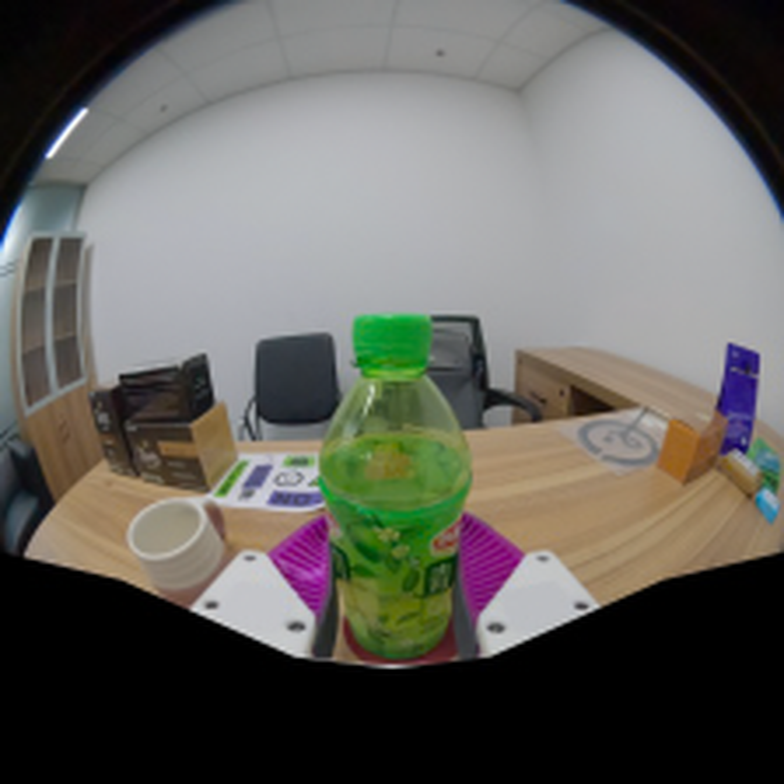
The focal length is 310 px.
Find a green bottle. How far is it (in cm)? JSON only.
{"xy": [397, 460], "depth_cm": 8.8}
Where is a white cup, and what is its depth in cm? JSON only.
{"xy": [166, 533], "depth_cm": 17.6}
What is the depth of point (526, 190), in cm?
135.5
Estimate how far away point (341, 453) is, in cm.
9.2
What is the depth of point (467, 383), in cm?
106.0
